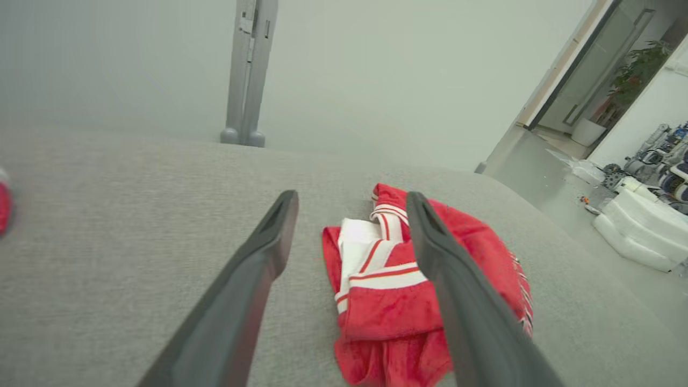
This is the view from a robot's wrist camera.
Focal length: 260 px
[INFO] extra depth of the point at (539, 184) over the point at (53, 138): 177.0 cm.
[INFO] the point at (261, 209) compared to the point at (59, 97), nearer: The point at (261, 209).
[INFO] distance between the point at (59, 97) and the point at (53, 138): 35.2 cm.
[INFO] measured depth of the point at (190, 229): 22.6 cm.
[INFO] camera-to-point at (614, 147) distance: 281.1 cm.
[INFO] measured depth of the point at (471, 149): 103.6 cm.
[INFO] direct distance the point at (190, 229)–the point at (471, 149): 104.9 cm.
